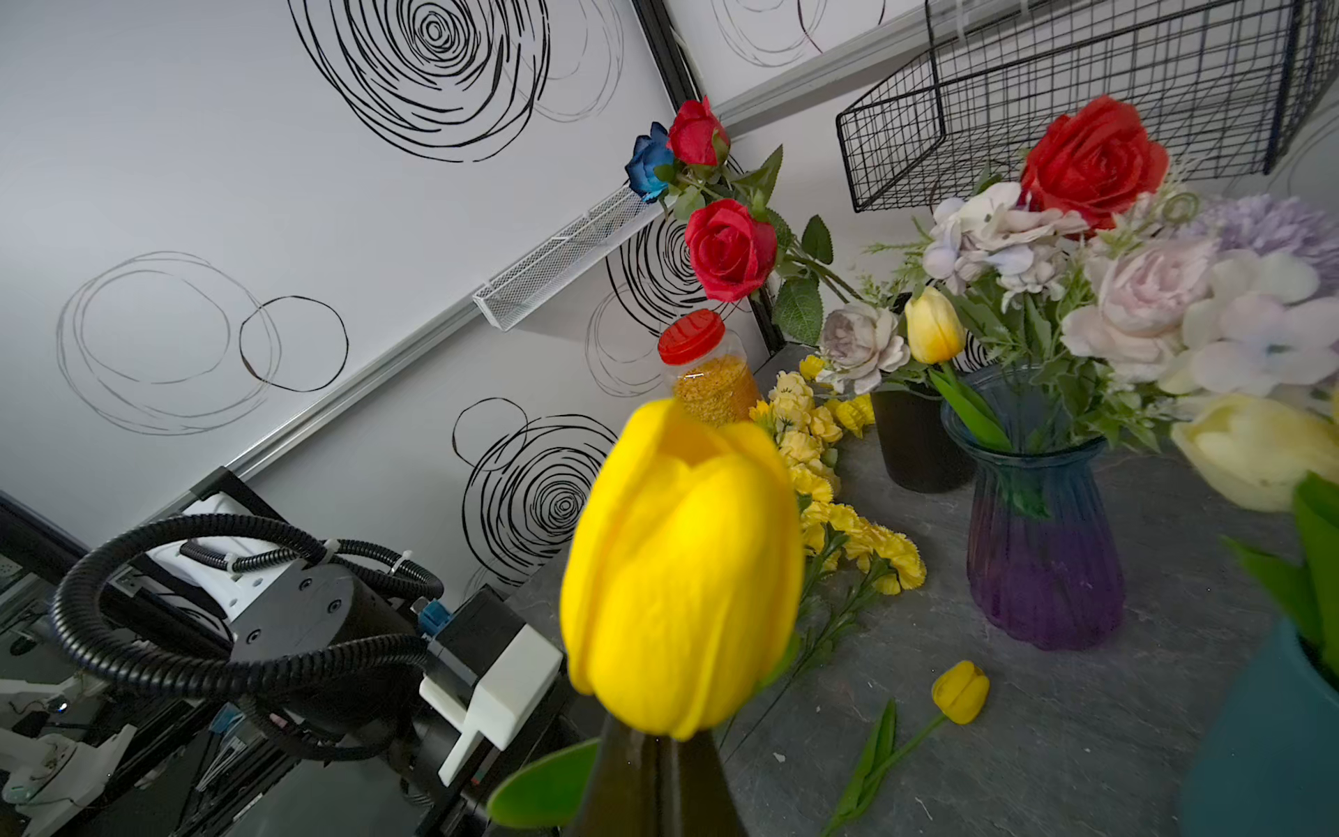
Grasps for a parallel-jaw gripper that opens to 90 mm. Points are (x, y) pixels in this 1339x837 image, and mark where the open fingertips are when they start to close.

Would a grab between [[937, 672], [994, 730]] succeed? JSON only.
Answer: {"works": true}

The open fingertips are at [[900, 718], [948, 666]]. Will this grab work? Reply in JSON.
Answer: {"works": false, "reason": "slips"}

